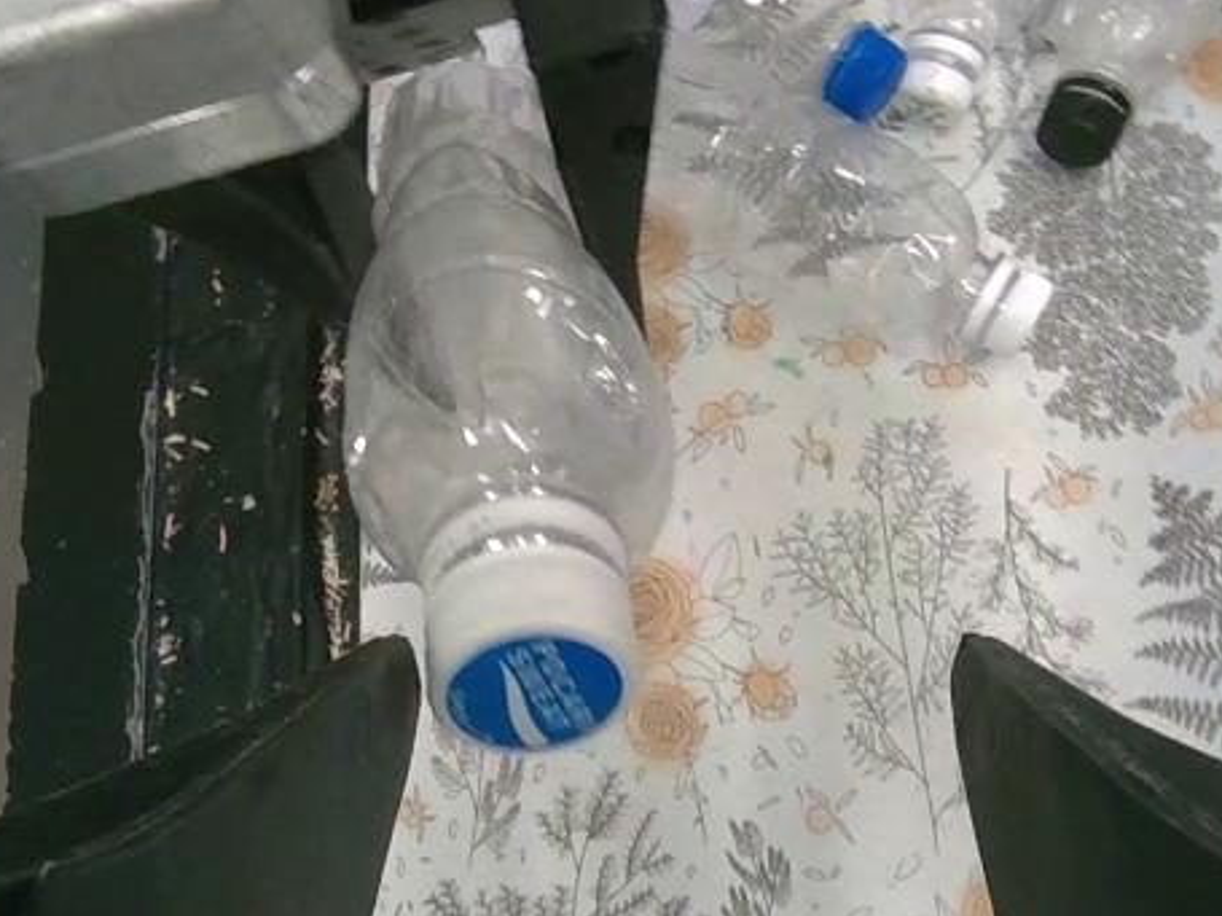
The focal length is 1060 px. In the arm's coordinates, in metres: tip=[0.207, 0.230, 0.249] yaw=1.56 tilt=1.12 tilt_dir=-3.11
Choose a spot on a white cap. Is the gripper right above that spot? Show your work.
White cap: pixel (527, 605)
Where the gripper would land: (750, 740)
Error right in the picture ≈ -0.020 m
Error up in the picture ≈ 0.006 m
Picture right, in the arm's axes = (cos(yaw), sin(yaw)) = (cos(1.56), sin(1.56)) = (0.011, 1.000)
Picture up, in the arm's axes = (-sin(yaw), cos(yaw)) = (-1.000, 0.011)
Move = error right * picture right + error up * picture up = -0.020 * (0.011, 1.000) + 0.006 * (-1.000, 0.011) = (-0.006, -0.020) m
Goal = tip + move = (0.207, 0.230) + (-0.006, -0.020) = (0.201, 0.210) m
Length of the move = sqrt((-0.006)^2 + (-0.020)^2) = 0.021 m
Lined up (within 0.02 m)? 0.021 >= 0.02, so no
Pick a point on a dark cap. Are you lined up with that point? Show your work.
Dark cap: pixel (1083, 122)
Where the gripper would land: (750, 740)
Error right in the picture ≈ 0.123 m
Error up in the picture ≈ 0.213 m
Picture right, in the arm's axes = (cos(yaw), sin(yaw)) = (cos(1.56), sin(1.56)) = (0.011, 1.000)
Picture up, in the arm's axes = (-sin(yaw), cos(yaw)) = (-1.000, 0.011)
Move = error right * picture right + error up * picture up = 0.123 * (0.011, 1.000) + 0.213 * (-1.000, 0.011) = (-0.212, 0.125) m
Goal = tip + move = (0.207, 0.230) + (-0.212, 0.125) = (-0.005, 0.355) m
Length of the move = sqrt((-0.212)^2 + 0.125^2) = 0.246 m
Lined up (within 0.02 m)? 0.246 >= 0.02, so no
